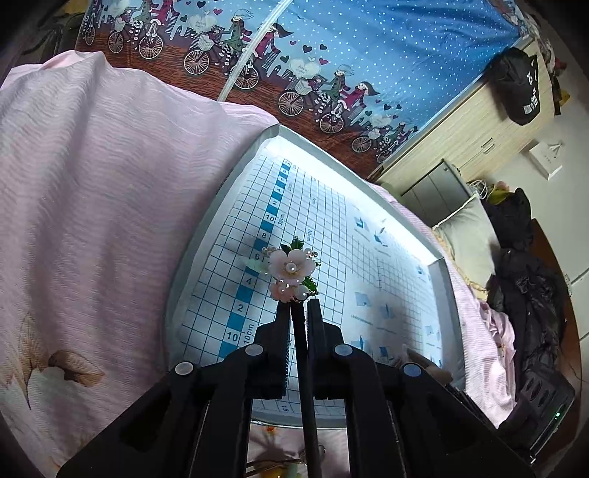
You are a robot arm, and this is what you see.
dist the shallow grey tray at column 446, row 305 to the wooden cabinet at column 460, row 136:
1.032m.
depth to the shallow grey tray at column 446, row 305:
0.296m.
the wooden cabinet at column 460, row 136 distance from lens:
0.818m.
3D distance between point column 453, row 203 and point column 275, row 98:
0.915m.
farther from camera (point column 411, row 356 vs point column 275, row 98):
Point column 275, row 98.
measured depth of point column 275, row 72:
0.559m.
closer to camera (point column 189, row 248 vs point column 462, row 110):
Point column 189, row 248.
